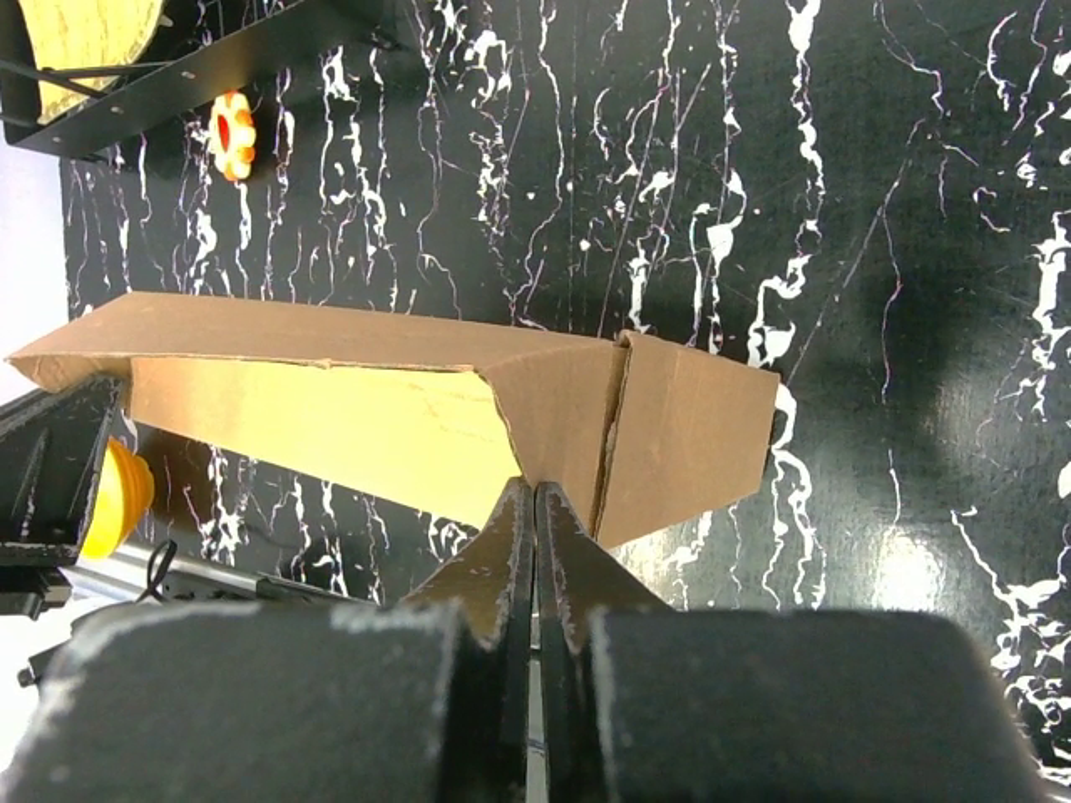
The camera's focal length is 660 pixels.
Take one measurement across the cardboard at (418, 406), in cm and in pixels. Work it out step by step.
Actual size ≈ 32.5 cm
Edge pixels: (33, 344), (763, 463)
Size in pixels = √((763 - 33)² + (463 - 344)²) = 740 px
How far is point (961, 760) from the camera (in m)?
0.029
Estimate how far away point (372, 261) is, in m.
0.466
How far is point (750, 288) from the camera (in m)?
0.341
